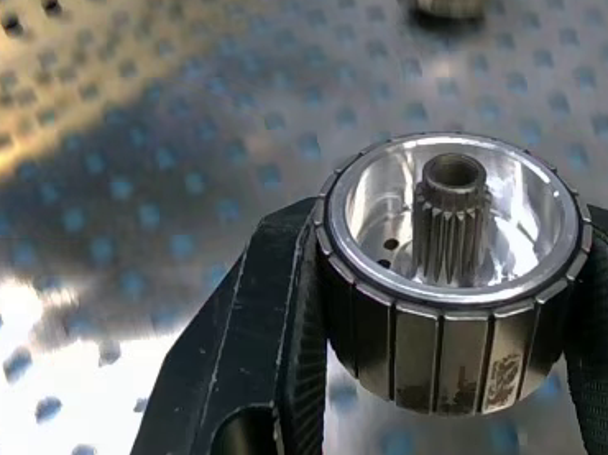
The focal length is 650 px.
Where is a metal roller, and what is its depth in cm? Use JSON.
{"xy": [456, 242], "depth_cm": 8.0}
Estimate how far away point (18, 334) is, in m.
0.158
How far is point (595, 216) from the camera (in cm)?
8.4
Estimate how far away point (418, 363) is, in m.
0.077
